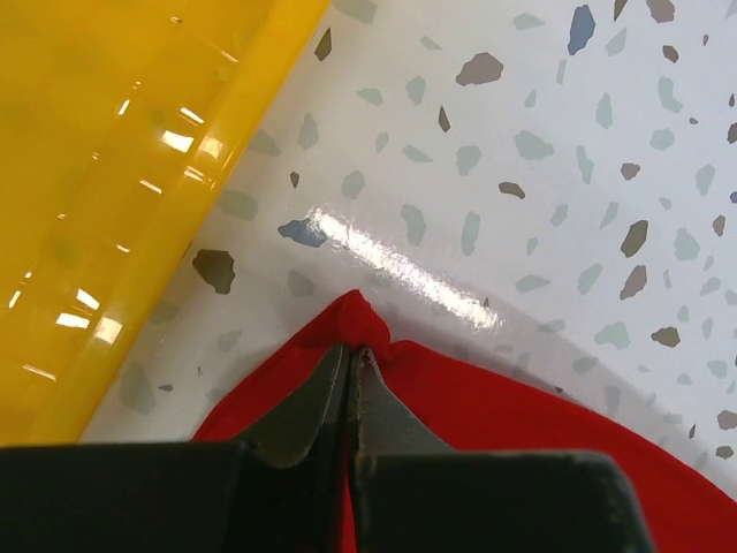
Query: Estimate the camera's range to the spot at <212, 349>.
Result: 0.185 meters
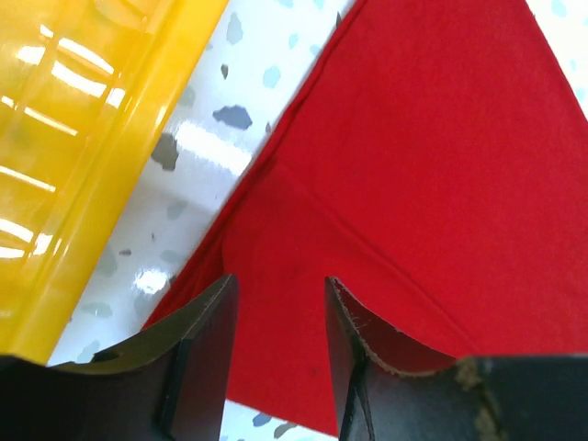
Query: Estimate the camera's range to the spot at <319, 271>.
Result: 0.221 meters
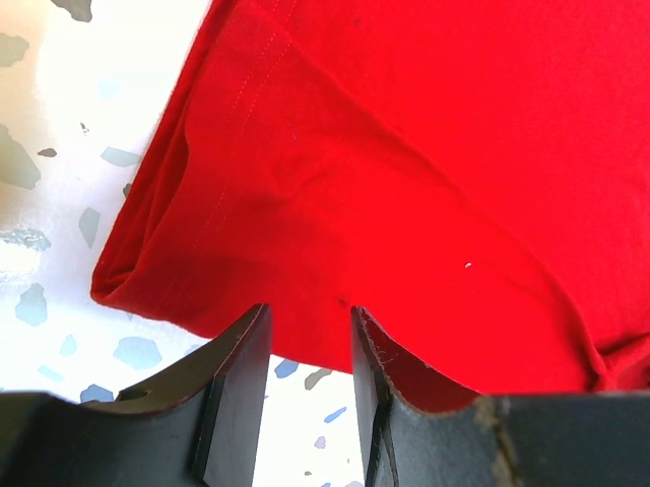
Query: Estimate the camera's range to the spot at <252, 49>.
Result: 0.148 meters
